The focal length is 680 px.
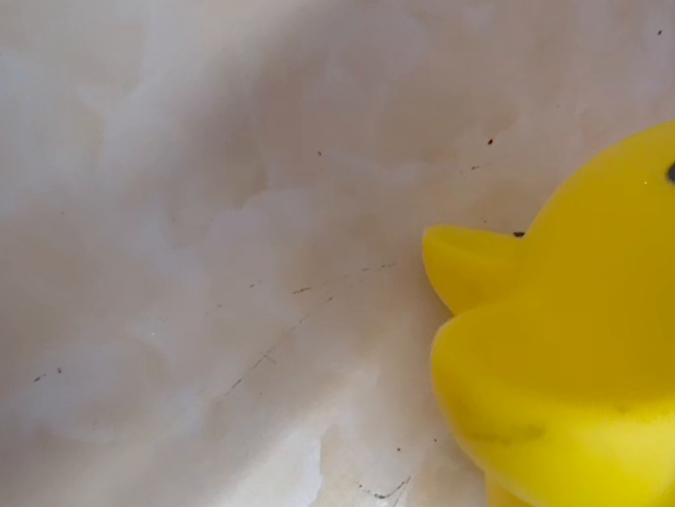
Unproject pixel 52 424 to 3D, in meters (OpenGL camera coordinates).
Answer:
(-0.052, -0.030, -0.131)

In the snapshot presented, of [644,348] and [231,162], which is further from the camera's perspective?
[231,162]

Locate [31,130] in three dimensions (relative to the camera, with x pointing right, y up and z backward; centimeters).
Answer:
(-5.4, 2.0, -13.0)

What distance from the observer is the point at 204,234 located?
13.7 centimetres

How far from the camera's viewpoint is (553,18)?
0.512ft

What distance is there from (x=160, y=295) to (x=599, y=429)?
0.089 meters

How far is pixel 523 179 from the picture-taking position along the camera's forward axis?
15.5 centimetres

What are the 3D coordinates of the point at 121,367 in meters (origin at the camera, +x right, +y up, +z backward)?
(-0.040, -0.021, -0.134)

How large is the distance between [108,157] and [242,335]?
0.040 metres

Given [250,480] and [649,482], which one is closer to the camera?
[649,482]

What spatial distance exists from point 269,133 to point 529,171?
0.060 meters

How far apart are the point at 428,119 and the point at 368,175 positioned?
0.018 m

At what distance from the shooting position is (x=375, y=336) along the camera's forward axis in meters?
0.146

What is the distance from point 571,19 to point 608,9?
11 mm

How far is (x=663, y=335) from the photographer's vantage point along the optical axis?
77 millimetres

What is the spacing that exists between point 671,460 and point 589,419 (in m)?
0.010

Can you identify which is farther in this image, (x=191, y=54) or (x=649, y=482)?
(x=191, y=54)

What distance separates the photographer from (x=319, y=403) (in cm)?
14.3

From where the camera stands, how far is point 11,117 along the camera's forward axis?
12.9cm

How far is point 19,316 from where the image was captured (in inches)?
5.09

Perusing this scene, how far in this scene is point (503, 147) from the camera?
15.3 centimetres
